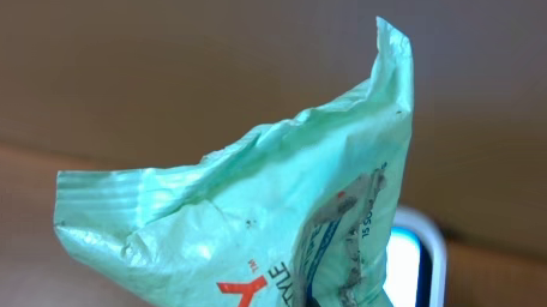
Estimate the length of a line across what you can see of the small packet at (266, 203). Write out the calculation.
Real size: about 7.2 cm
Edge pixels: (56, 204), (396, 203)
Apparent size = sqrt((396 - 56)^2 + (204 - 203)^2) = 340 px
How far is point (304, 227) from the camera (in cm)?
7.1
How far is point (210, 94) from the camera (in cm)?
23.0
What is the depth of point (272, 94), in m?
0.22
